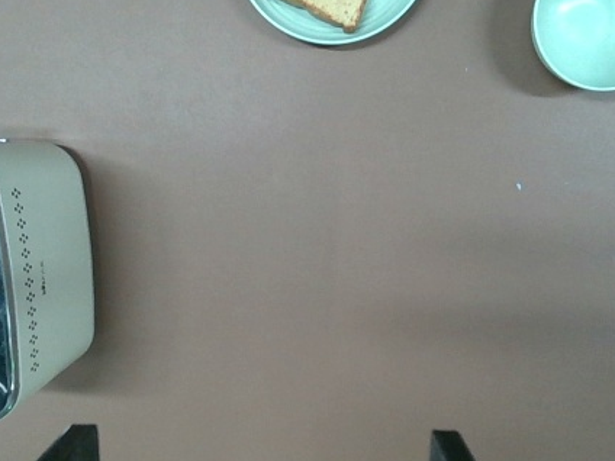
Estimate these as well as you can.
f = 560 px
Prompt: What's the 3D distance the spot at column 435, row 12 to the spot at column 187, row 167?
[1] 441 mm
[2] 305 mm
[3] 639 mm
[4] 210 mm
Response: 2

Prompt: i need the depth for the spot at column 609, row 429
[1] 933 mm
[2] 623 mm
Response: 2

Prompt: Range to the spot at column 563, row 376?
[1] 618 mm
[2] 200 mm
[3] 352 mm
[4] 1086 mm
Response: 1

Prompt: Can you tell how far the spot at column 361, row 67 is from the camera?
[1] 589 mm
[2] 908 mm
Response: 1

